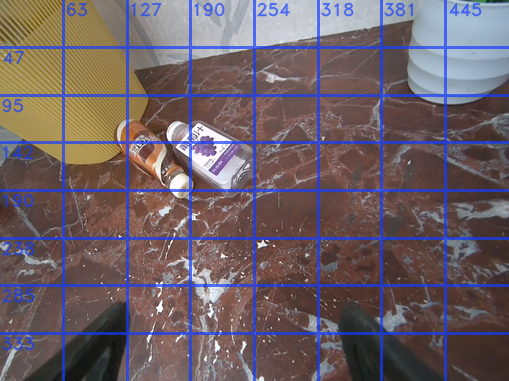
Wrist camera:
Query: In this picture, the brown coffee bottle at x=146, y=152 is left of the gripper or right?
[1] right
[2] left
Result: 2
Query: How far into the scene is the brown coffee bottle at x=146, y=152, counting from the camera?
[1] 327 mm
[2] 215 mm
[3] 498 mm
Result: 1
